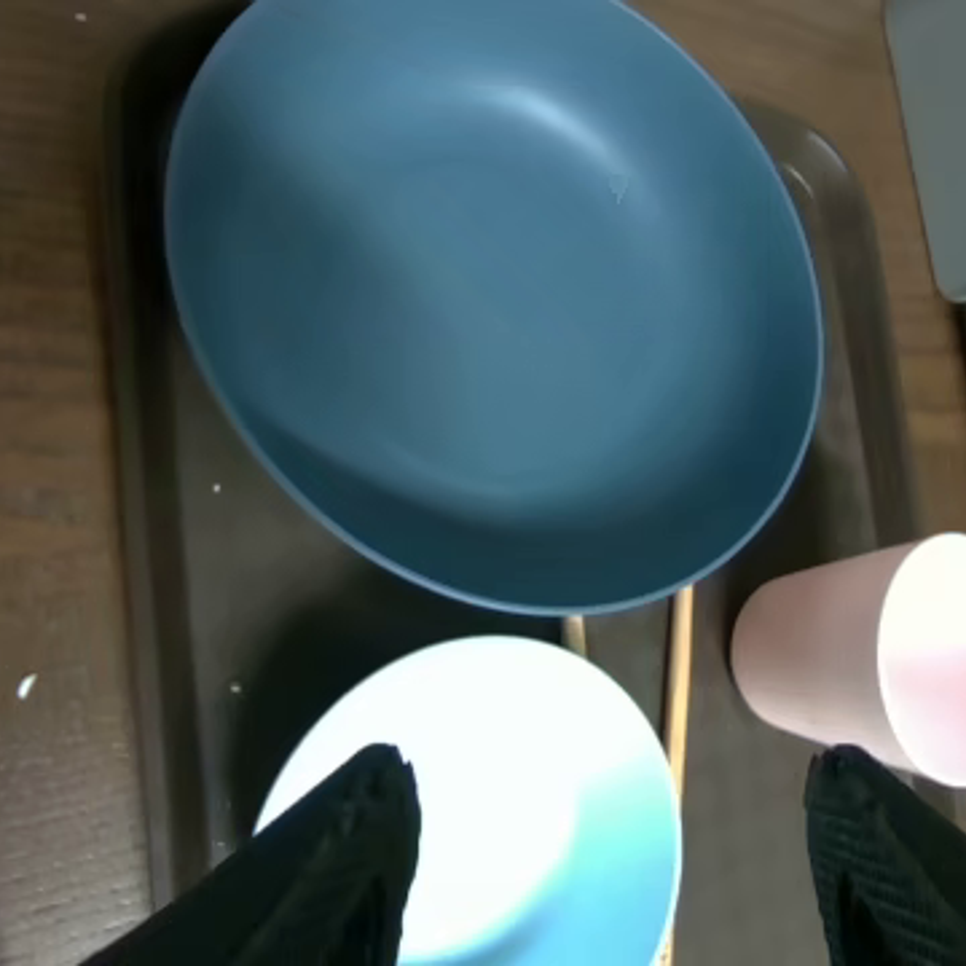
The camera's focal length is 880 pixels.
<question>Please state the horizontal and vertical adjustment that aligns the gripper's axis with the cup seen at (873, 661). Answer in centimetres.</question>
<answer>8 centimetres right and 8 centimetres down</answer>
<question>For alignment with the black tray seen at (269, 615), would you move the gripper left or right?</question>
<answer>left</answer>
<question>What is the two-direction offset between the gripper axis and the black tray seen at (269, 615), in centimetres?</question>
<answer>9 centimetres left and 7 centimetres down</answer>
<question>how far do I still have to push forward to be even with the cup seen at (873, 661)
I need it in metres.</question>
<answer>0.13 metres</answer>
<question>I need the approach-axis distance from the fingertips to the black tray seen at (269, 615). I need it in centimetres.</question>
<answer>13 centimetres</answer>
